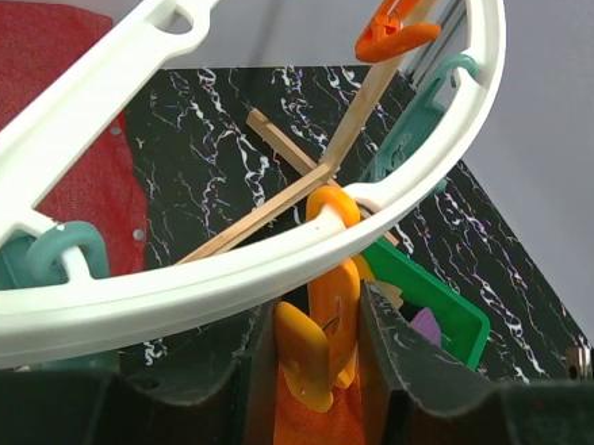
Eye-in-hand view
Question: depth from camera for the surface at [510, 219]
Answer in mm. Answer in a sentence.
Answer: The surface at [510, 219] lies at roughly 827 mm from the camera.

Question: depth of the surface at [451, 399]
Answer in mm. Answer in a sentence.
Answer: In this image, the depth of the surface at [451, 399] is roughly 68 mm.

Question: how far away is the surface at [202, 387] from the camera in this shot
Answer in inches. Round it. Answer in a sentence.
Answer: The camera is separated from the surface at [202, 387] by 3 in.

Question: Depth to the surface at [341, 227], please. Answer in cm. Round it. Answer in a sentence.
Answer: Measured from the camera, the surface at [341, 227] is 11 cm away.

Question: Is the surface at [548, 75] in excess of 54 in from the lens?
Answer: no

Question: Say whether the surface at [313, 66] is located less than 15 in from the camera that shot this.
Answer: no

